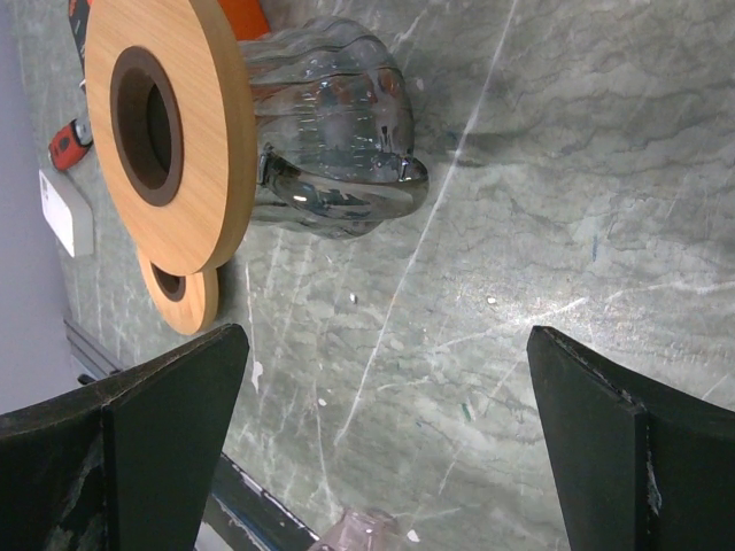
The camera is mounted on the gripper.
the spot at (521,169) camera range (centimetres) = 21
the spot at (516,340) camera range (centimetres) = 23
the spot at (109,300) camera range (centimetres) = 65
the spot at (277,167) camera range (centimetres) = 19
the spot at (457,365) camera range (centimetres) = 26
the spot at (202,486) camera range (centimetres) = 12
